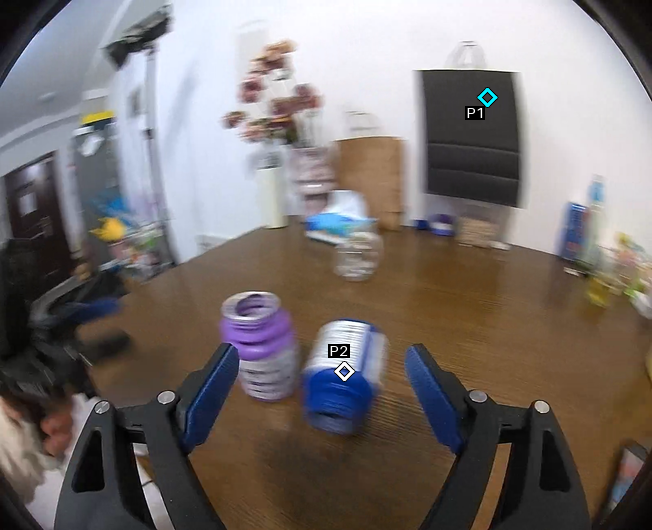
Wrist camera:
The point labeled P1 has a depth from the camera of 34.7 centimeters.
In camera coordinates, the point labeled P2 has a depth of 14.6 centimeters.
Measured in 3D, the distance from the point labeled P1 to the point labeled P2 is 60.2 centimeters.
